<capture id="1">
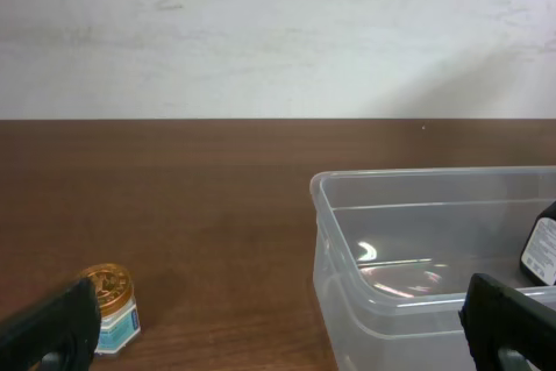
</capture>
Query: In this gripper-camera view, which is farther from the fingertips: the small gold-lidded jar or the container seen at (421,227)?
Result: the container
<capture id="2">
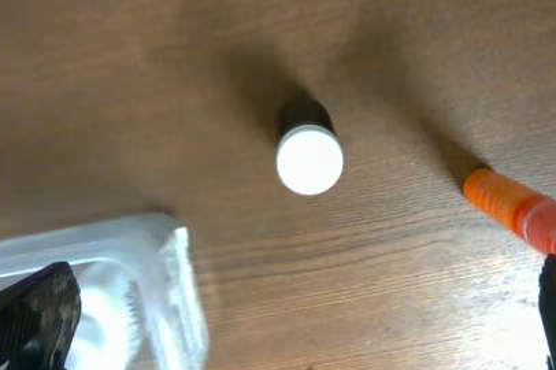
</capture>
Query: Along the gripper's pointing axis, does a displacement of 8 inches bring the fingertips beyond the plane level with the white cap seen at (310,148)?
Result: yes
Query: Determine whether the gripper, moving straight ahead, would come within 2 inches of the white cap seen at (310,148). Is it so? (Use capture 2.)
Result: yes
